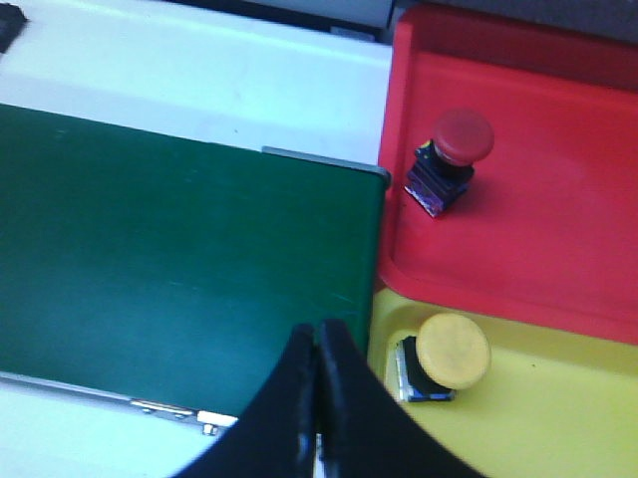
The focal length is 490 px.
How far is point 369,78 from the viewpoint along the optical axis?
1.373 feet

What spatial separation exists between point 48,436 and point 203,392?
11.9 centimetres

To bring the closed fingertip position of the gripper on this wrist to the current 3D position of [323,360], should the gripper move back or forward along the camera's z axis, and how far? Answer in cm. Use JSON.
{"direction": "back", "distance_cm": 2.4}

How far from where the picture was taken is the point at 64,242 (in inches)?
10.37

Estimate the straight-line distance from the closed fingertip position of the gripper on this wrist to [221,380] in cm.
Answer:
14.0

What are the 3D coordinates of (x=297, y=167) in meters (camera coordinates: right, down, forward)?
(-0.011, -0.036, 0.294)

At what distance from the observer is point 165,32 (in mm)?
424

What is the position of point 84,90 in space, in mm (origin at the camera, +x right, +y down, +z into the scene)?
(-183, -108, 390)

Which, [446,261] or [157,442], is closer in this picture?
[157,442]

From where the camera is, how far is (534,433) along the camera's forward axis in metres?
0.304

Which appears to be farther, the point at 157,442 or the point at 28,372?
the point at 157,442

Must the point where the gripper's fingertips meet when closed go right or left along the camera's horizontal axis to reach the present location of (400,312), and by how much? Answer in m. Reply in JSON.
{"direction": "right", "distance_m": 0.050}

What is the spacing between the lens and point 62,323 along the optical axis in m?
0.246

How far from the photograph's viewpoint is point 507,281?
34.1 cm

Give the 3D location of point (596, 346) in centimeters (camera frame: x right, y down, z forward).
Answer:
(17.2, 7.3, 30.4)

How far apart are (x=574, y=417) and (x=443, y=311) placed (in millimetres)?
106

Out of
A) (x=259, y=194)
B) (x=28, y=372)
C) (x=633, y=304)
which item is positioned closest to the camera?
(x=28, y=372)

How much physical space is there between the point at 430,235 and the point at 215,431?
0.196 metres

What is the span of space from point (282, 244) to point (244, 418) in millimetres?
199

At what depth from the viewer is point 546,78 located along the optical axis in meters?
0.425

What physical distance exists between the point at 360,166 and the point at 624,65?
0.873ft

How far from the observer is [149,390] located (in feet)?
0.775

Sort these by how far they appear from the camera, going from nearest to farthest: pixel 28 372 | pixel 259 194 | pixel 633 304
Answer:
pixel 28 372 < pixel 259 194 < pixel 633 304

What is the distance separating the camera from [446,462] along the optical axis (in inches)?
2.48

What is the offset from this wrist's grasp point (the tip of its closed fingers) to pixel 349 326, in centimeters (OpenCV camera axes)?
(1.5, 2.0, 14.1)

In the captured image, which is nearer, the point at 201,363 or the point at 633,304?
the point at 201,363

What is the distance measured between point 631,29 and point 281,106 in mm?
268
